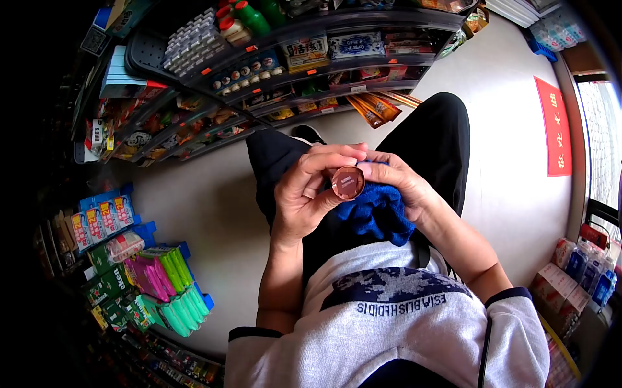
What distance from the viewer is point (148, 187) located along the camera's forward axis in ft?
3.556

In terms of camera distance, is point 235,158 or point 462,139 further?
point 235,158

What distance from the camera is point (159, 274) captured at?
84.4cm

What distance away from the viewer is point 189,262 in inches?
45.85

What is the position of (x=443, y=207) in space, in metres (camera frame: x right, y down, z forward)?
(0.149, 0.002, 0.236)

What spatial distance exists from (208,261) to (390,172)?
1397 millimetres

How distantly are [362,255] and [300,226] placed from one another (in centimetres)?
12.9

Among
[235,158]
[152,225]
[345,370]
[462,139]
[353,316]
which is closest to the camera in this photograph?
[345,370]

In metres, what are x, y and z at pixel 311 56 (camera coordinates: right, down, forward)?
(-0.047, -0.348, 0.370)

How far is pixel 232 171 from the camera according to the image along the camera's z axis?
1036 millimetres

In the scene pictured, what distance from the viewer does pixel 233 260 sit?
1.156 meters

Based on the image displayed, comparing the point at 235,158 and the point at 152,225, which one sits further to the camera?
the point at 152,225

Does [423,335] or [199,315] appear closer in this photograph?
[423,335]

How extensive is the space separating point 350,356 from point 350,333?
0.95 inches

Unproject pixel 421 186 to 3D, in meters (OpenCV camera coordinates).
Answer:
(0.107, -0.023, 0.221)

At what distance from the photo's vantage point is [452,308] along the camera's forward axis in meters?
0.157

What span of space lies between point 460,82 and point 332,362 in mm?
1332

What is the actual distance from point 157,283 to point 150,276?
7.6 cm

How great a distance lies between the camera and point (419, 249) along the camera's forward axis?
0.951 ft

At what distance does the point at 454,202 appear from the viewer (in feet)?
1.110

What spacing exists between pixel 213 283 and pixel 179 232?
449 mm

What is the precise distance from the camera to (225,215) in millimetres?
1102

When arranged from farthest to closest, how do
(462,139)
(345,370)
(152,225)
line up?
(152,225) > (462,139) > (345,370)
